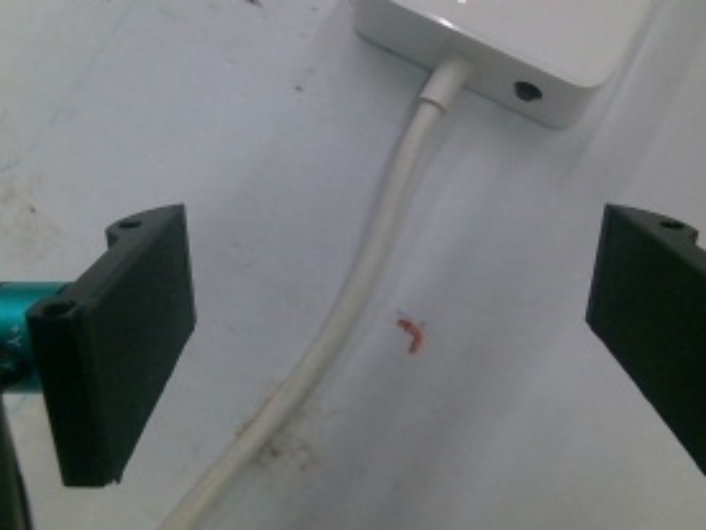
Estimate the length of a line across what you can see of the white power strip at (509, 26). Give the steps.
True span ≈ 8.8 cm
Opposite edges: (356, 26), (640, 26)
Span in pixels = 640 - 356 = 284 px
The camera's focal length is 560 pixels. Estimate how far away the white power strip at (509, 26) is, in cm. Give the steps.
Distance from the camera = focal length * true span / span in pixels = 560 * 8.8 / 284 = 17.4 cm
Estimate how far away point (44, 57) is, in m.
0.211
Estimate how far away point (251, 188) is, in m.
0.191
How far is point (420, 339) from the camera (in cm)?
17.5
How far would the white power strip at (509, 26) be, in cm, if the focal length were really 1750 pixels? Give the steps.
Distance from the camera = focal length * true span / span in pixels = 1750 * 8.8 / 284 = 54.2 cm
